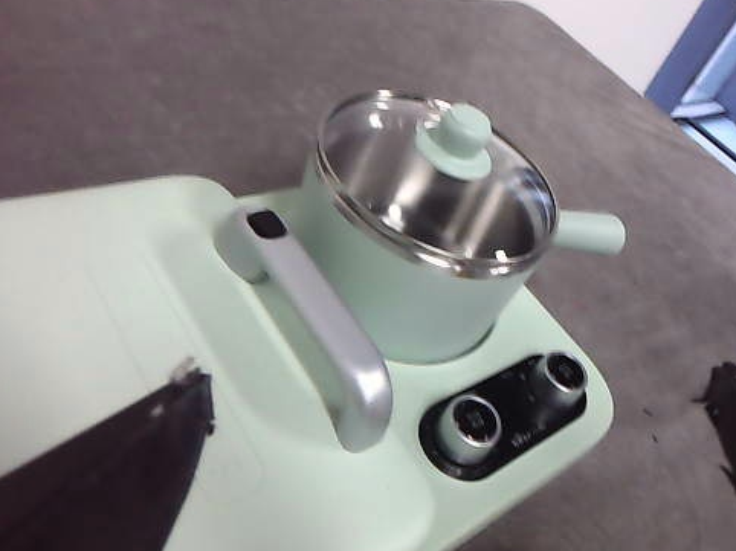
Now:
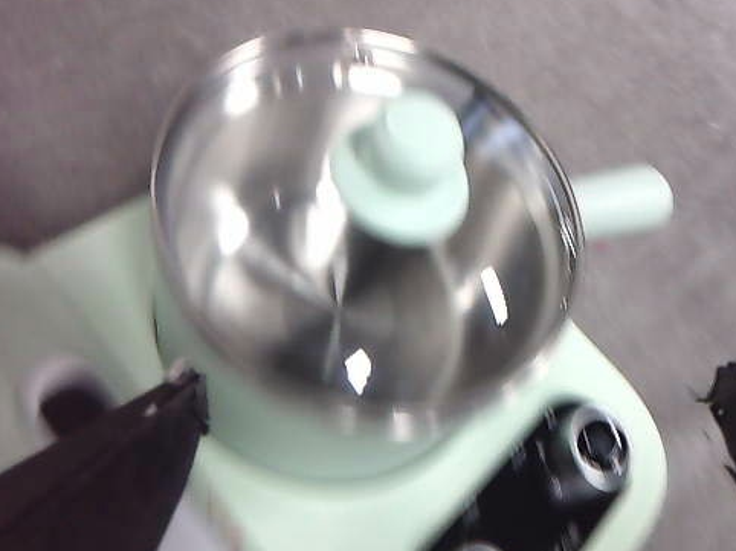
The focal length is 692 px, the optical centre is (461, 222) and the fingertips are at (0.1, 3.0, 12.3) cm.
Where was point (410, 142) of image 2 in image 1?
[464, 121]
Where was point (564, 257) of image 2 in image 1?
[545, 220]
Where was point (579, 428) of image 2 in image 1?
[551, 359]
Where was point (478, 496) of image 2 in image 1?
[477, 384]
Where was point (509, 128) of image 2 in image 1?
[518, 159]
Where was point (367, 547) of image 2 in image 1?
[401, 389]
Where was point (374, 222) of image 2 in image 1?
[438, 166]
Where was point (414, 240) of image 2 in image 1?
[460, 176]
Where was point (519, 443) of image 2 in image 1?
[508, 367]
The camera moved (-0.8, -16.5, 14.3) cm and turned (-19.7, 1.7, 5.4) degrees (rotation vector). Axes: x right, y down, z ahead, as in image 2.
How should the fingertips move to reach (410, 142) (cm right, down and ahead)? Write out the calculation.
Match in image 1: (464, 121)
Lens distortion: small
Without the rotation = (464, 121) rotated by (19.7, -1.7, -5.4) degrees = (419, -145)
Shift in y = -145 - 142 = -287 px
Pixels from centre = -145 - 222 = -367 px
Depth = (focal length * move down - pixels from centre * move ahead) / shift = (692 * (-16.5) - (-367) * 14.3) / (-287) = (-11418 - (-5248.1)) / (-287) = -6169.9 / (-287) = 21.5 cm
Right of the camera = (x - centre x) * depth / focal length = (410 - 461) * 21.5 / 692 = -1.6 cm
Down from the camera = (y - centre y) * depth / focal length = (142 - 222) * 21.5 / 692 = -2.5 cm
Offset = (right, down, depth) - fingertips = (-1.6, -2.5, 21.5) - (0.1, 3.0, 12.3) = (-1.7, -5.5, 9.2) cm
Between the fingers? no
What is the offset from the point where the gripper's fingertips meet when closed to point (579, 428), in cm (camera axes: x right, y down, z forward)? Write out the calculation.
Match in image 1: (551, 359)
Lens distortion: small
Without the rotation = (551, 359) rotated by (19.7, -1.7, -5.4) degrees = (531, 111)
Shift in y = 111 - 428 = -317 px
Pixels from centre = 111 - 222 = -111 px
Depth = (focal length * move down - pixels from centre * move ahead) / shift = (692 * (-16.5) - (-111) * 14.3) / (-317) = (-11418 - (-1587.3)) / (-317) = -9830.7 / (-317) = 31.0 cm
Right of the camera = (x - centre x) * depth / focal length = (579 - 461) * 31.0 / 692 = 5.3 cm
Down from the camera = (y - centre y) * depth / focal length = (428 - 222) * 31.0 / 692 = 9.2 cm
Offset = (right, down, depth) - fingertips = (5.3, 9.2, 31.0) - (0.1, 3.0, 12.3) = (5.2, 6.2, 18.7) cm
Between the fingers? no
